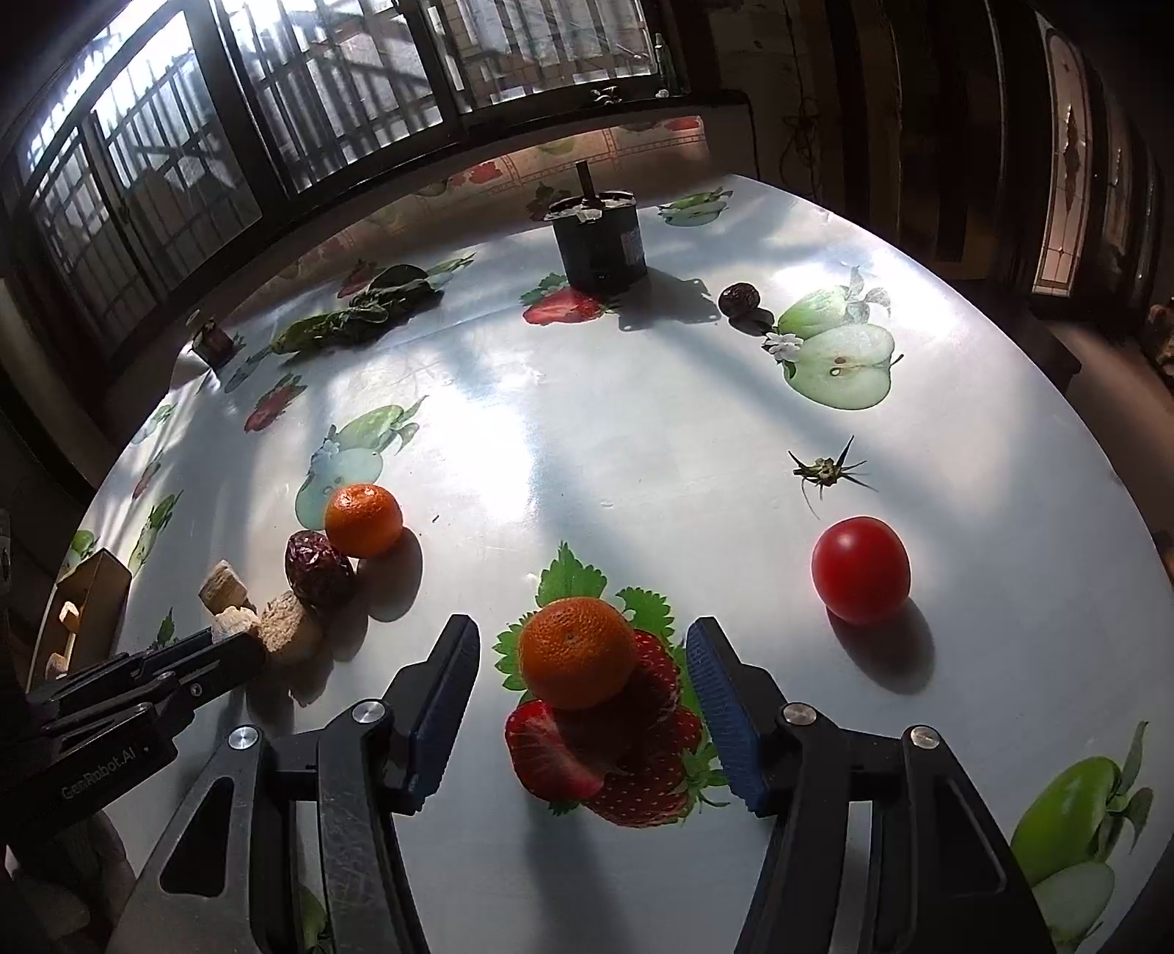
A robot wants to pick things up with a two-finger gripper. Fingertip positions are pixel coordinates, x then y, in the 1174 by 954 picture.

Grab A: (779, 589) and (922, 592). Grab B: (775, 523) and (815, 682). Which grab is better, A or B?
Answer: A

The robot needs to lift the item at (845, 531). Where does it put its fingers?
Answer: [[783, 541], [922, 633]]

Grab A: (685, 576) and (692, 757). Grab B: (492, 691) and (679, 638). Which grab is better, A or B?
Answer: B

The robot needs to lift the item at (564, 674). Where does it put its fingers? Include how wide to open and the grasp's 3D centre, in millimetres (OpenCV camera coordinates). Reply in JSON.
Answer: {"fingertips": [[511, 719], [658, 609]], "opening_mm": 54, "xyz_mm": [2, 46, 124]}

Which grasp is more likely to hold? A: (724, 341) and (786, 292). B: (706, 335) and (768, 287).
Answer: B

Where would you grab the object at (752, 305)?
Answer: [[706, 289], [778, 332]]

